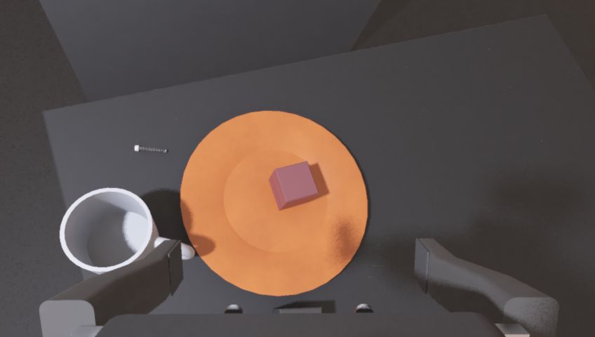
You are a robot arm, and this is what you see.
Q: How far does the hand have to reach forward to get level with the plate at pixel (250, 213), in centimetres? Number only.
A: 24.7
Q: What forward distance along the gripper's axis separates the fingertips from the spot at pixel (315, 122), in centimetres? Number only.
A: 32.9
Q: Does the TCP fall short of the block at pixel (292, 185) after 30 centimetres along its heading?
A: nope
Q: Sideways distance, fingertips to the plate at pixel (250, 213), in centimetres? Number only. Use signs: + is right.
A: -5.1
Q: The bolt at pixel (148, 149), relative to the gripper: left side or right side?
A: left
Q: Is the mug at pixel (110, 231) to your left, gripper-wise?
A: yep
